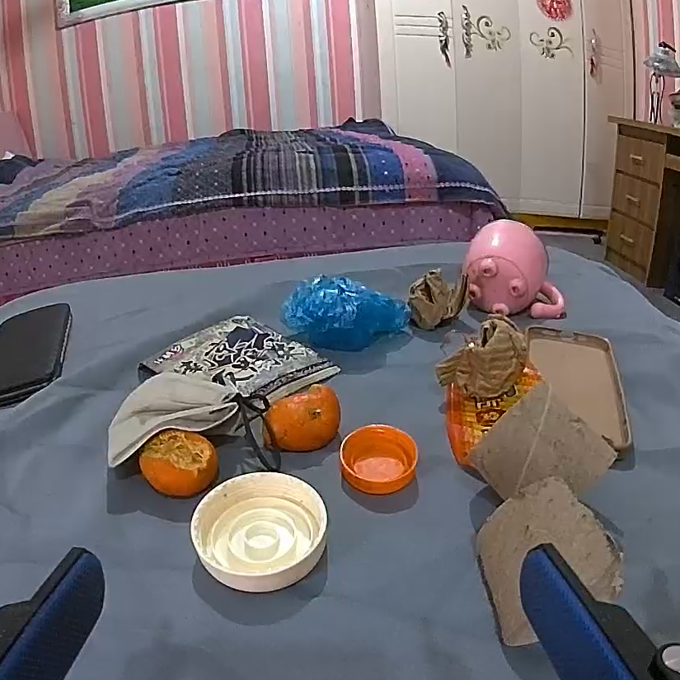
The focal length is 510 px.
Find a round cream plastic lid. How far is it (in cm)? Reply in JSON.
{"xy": [258, 533], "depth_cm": 23.1}
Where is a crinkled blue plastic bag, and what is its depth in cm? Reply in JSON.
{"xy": [343, 311], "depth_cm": 36.8}
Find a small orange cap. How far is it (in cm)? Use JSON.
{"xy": [377, 459], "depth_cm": 27.1}
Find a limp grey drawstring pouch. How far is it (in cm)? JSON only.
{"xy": [178, 414], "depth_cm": 28.0}
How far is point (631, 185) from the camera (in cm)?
183.4
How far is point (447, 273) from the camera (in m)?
0.482
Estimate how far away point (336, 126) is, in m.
2.689
